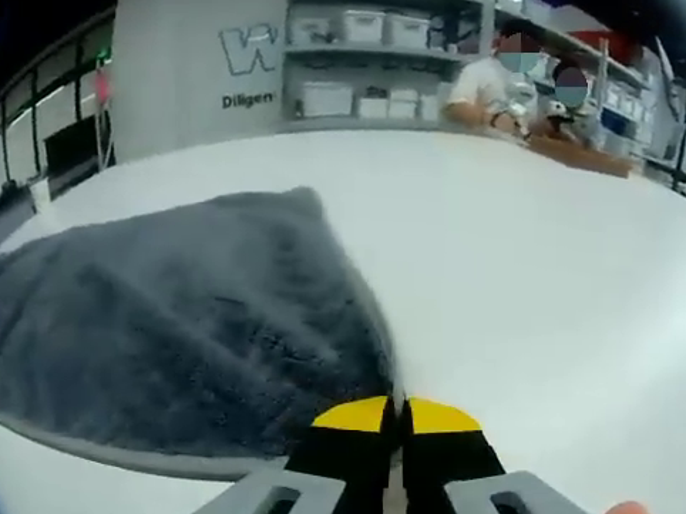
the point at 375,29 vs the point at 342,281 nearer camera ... the point at 342,281
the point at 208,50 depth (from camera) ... 2.0 m
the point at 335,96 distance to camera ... 2.1 m
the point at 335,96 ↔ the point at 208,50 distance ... 1.3 m
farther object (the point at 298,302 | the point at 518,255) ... the point at 518,255
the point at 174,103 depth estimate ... 2.1 m
